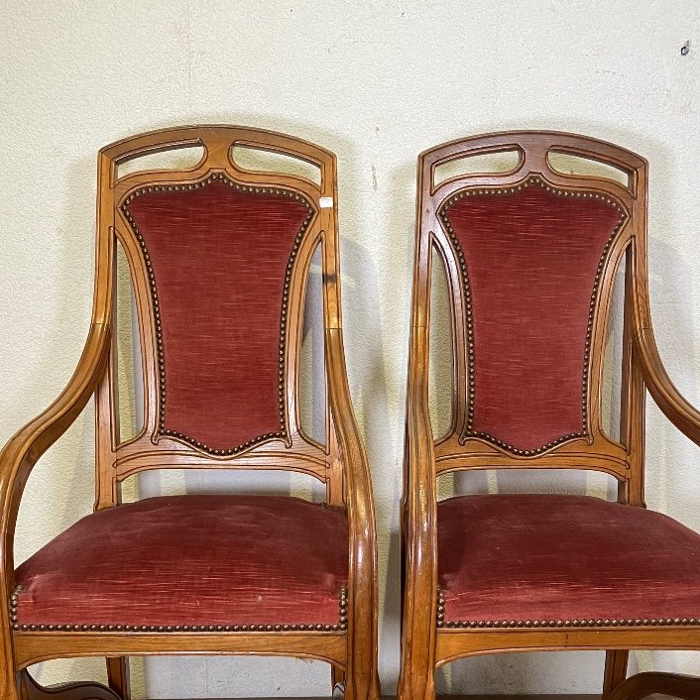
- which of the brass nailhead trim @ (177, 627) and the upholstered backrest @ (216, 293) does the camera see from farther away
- the upholstered backrest
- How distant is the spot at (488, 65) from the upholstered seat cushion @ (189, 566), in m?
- 1.13 m
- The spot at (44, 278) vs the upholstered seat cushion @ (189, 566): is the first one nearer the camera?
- nope
